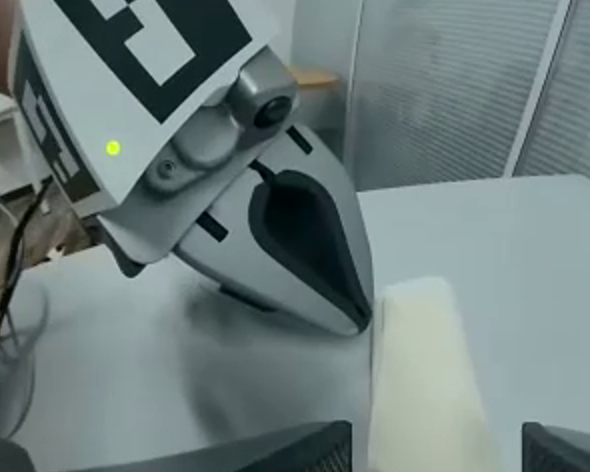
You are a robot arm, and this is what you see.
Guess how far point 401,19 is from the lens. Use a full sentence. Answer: The estimated depth of point 401,19 from the camera is 110.5 centimetres.
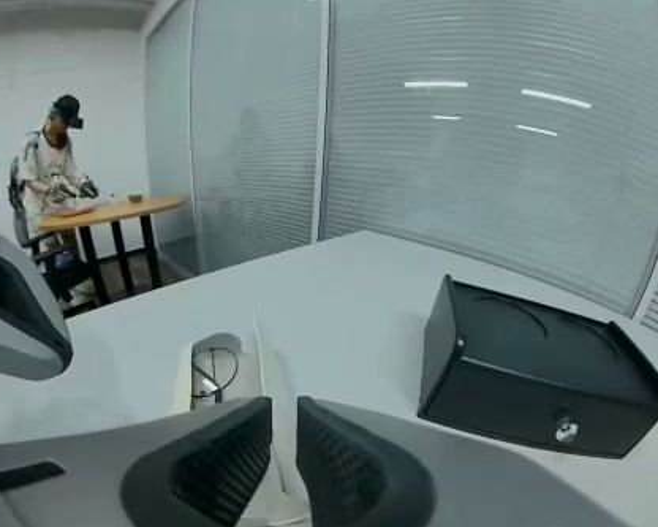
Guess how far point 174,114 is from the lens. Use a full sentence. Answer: The estimated depth of point 174,114 from the camera is 139.1 centimetres.
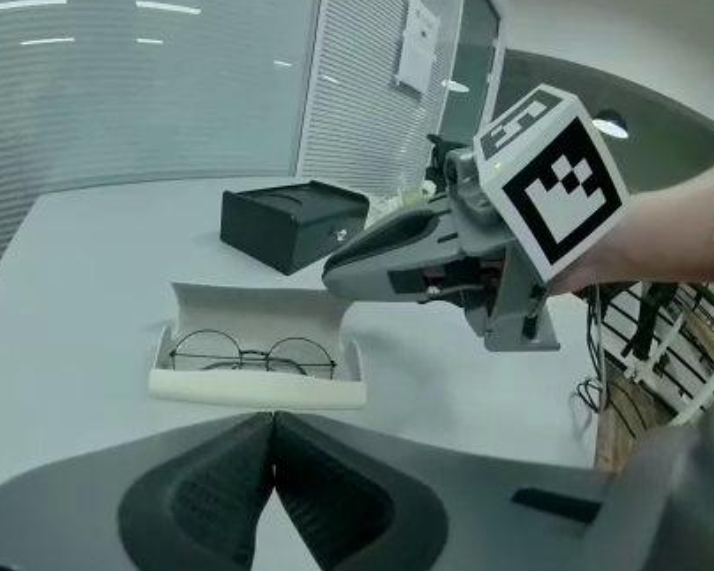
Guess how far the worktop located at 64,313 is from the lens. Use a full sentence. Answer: The estimated depth of the worktop located at 64,313 from the camera is 16.7 centimetres.
